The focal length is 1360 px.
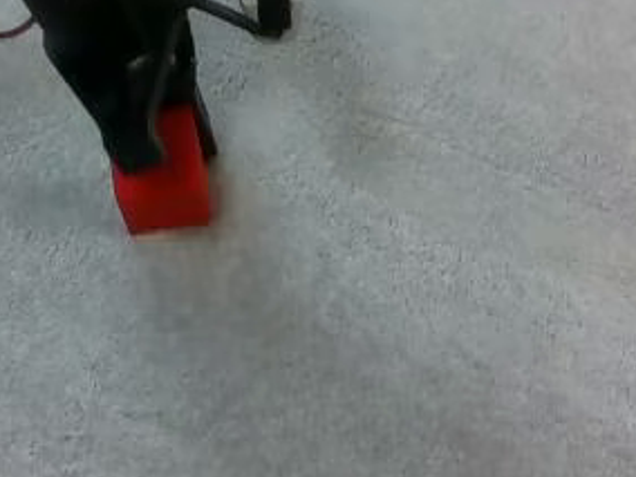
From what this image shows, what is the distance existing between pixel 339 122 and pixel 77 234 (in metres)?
0.133

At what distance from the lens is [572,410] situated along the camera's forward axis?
527 mm

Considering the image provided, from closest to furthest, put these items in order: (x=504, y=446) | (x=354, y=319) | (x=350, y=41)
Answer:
(x=504, y=446) < (x=354, y=319) < (x=350, y=41)

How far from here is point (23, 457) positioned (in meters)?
0.533

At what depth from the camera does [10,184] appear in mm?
633

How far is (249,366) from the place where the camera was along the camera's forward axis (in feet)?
1.815

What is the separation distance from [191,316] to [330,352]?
63 mm

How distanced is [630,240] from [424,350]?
0.103m

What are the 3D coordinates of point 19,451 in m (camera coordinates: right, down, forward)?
(-0.117, 0.083, 0.535)

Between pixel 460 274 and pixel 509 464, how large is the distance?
0.093 m

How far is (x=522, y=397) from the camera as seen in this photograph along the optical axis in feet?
1.747

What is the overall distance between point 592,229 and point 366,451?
0.475 feet

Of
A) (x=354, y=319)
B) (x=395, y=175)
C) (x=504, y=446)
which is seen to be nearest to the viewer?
(x=504, y=446)

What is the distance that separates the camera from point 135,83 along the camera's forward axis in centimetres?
54.6

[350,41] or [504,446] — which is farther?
[350,41]

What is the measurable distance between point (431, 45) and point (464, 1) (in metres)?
0.037

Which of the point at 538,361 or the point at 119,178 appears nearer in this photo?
the point at 538,361

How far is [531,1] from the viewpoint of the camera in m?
0.686

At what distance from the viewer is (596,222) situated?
23.11 inches

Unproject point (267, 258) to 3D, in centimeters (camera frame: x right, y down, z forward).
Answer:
(-2.2, 0.9, 59.0)

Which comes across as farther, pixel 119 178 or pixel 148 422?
pixel 119 178

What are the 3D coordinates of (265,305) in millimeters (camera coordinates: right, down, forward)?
(-22, 28, 573)

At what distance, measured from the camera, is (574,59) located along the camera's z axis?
0.655 m
